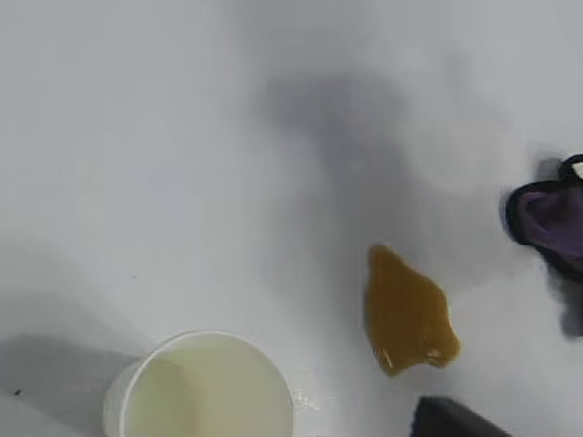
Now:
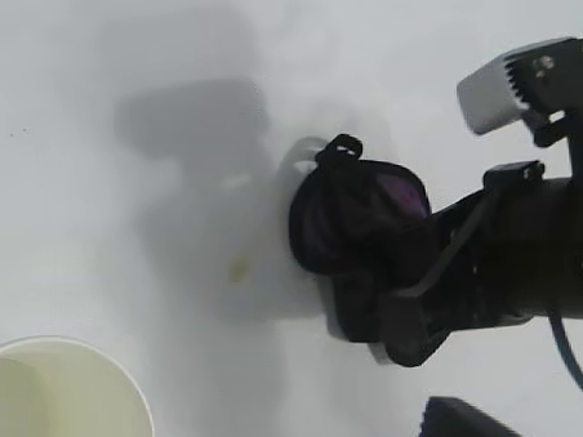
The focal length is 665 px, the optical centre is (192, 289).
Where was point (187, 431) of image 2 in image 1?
[311, 423]
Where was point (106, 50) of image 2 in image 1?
[226, 101]
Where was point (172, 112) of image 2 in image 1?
[283, 148]
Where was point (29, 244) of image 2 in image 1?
[172, 264]
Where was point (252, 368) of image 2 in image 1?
[365, 368]
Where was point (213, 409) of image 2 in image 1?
[333, 404]
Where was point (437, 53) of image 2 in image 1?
[520, 78]
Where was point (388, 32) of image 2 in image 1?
[472, 63]
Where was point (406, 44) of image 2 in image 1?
[490, 72]
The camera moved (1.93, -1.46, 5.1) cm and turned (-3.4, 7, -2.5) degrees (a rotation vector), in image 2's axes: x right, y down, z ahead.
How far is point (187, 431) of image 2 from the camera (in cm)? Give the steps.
In image 1: (311, 423)
Lens distortion: small
With the camera's turn undone = (311, 423) rotated by (3.4, -7, 2.5) degrees = (223, 384)
Disparity in y = 384 - 431 = -47 px
Pixels from centre = 384 - 289 = 95 px
Depth = (focal length * move down - pixels from centre * move ahead) / disparity = (665 * (-1.46) - 95 * 5.1) / (-47) = (-970.9 - 484.5) / (-47) = -1455.4 / (-47) = 31.0 cm
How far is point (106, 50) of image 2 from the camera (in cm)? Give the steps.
In image 1: (226, 101)
Lens distortion: small
With the camera's turn undone = (226, 101) rotated by (3.4, -7, 2.5) degrees = (154, 57)
Disparity in x = 154 - 106 = 48 px
Pixels from centre = 154 - 192 = -38 px
Depth = (focal length * move right - pixels from centre * move ahead) / disparity = (665 * 1.93 - (-38) * 5.1) / 48 = (1283.45 - (-193.8)) / 48 = 1477.25 / 48 = 30.8 cm
